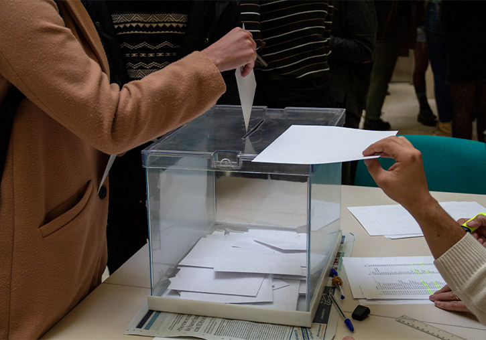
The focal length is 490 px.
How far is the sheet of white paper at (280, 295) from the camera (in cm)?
101.1
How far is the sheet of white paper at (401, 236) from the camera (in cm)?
138.3
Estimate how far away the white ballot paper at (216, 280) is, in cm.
106.9
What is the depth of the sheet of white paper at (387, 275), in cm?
115.5
